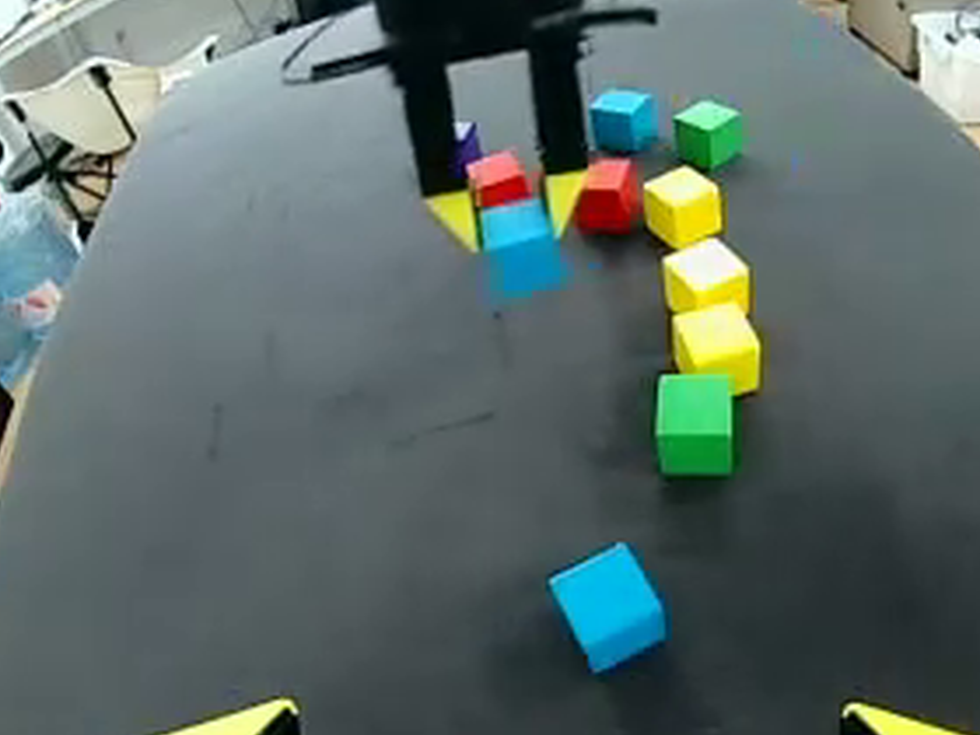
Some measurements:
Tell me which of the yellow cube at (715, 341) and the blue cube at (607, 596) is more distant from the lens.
The yellow cube.
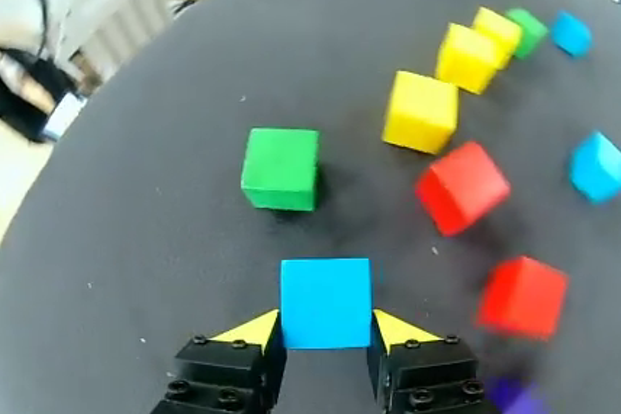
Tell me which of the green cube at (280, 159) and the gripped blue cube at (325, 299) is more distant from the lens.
The green cube.
